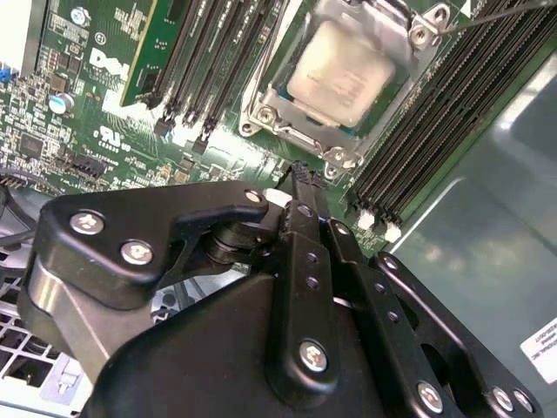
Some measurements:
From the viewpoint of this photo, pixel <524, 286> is 14.2 cm away.
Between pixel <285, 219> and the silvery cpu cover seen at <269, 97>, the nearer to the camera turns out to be pixel <285, 219>.
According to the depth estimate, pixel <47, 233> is 6.4 cm from the camera.
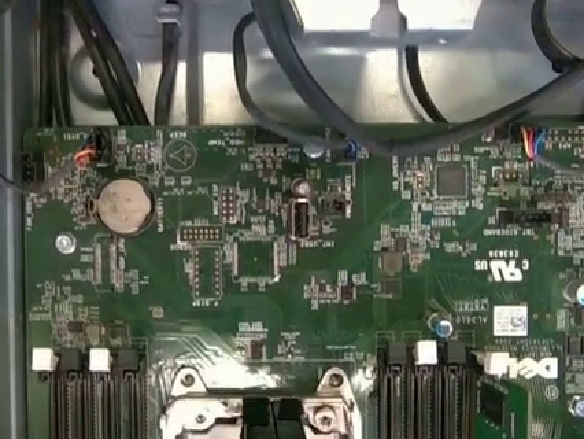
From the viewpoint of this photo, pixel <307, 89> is 15.1 cm away.
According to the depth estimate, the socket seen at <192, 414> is 20.1 cm from the camera.
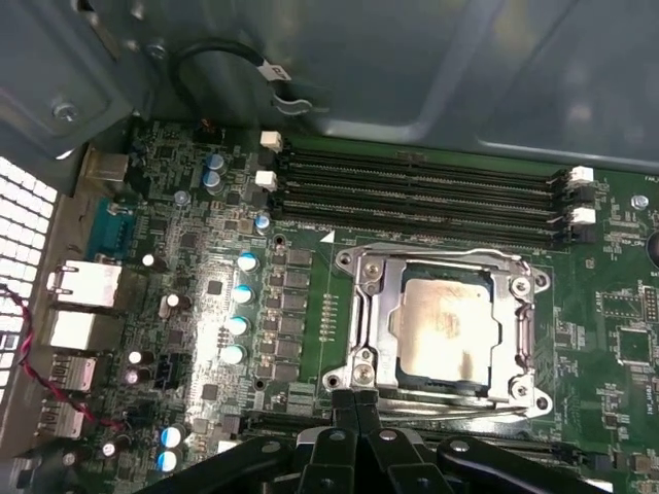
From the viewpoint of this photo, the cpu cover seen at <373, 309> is 18.4 cm away.
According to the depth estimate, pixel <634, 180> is 20.9 cm from the camera.
